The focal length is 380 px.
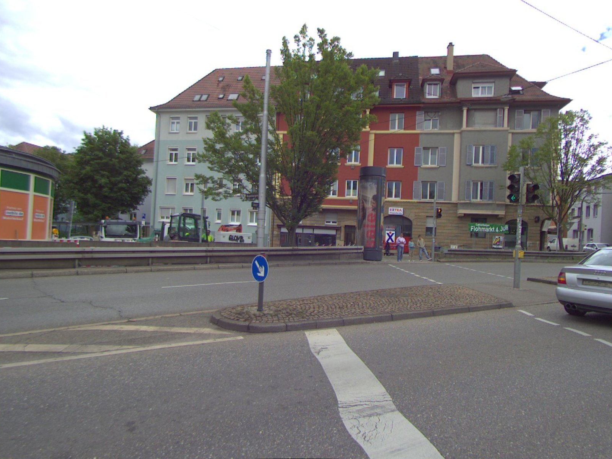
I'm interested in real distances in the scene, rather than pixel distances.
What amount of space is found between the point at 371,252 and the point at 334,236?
18.7 metres

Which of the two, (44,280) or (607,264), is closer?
(607,264)

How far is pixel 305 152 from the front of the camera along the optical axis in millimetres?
16721

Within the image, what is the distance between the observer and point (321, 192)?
59.3ft

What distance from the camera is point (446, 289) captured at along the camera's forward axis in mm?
8685

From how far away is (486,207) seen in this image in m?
35.2

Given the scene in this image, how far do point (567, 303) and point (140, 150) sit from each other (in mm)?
56607

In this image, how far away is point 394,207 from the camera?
37.3 m

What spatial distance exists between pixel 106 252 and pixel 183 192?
102ft

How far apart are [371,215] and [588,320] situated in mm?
13457

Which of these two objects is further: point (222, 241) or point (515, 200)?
point (222, 241)

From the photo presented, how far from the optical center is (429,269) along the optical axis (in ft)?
49.3

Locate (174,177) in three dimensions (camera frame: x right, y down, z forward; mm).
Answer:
(-14690, -5557, 41722)

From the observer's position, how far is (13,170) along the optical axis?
478 inches

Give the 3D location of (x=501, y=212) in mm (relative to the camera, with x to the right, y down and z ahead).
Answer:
(18235, -1502, 35511)

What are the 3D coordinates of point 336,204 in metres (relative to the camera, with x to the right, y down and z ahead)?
(3.03, -2.38, 37.64)

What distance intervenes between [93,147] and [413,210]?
1388 inches

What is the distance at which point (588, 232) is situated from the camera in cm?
5411

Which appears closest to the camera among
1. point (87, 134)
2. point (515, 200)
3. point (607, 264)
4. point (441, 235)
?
point (607, 264)

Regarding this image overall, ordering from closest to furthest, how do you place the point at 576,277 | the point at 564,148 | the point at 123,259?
the point at 576,277 → the point at 123,259 → the point at 564,148

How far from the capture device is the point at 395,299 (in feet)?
23.5

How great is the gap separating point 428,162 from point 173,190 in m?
27.2
